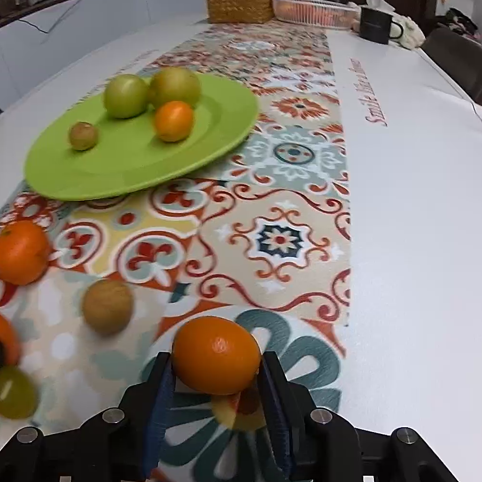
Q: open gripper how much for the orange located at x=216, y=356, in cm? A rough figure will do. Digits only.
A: 3
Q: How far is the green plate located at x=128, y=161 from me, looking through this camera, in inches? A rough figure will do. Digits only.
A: 8
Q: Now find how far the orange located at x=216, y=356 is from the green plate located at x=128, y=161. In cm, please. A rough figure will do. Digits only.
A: 18
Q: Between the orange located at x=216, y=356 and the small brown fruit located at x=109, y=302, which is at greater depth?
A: small brown fruit
